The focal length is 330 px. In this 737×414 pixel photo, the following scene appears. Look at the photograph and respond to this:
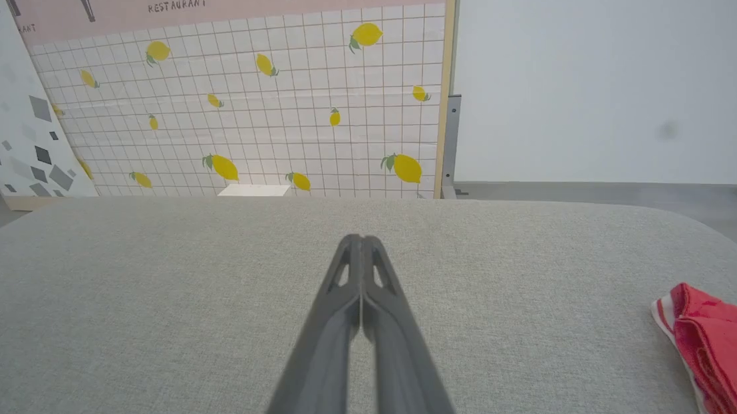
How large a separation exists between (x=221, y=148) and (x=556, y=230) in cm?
96.1

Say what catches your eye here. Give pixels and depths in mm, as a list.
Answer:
- white wall (609,75): 968 mm

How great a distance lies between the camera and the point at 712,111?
3.213 feet

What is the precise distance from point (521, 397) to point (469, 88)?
966mm

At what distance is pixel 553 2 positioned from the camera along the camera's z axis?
2.948 ft

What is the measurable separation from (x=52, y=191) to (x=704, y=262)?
184.7 centimetres

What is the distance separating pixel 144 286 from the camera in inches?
12.79

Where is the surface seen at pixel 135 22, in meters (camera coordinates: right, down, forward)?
(-0.645, -0.512, 0.862)

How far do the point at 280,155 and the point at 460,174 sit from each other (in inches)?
24.28

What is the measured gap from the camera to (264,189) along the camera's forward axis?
3.445ft

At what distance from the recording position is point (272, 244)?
1.249 feet

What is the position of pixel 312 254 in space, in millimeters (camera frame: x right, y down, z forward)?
(-62, 53, 364)

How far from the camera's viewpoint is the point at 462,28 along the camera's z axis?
947 millimetres

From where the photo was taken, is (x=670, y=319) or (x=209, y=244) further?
(x=209, y=244)

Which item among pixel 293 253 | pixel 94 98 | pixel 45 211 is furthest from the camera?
pixel 94 98

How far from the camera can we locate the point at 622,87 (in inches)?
38.52

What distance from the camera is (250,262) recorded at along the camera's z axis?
35.4cm

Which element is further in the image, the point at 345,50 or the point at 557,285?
the point at 345,50
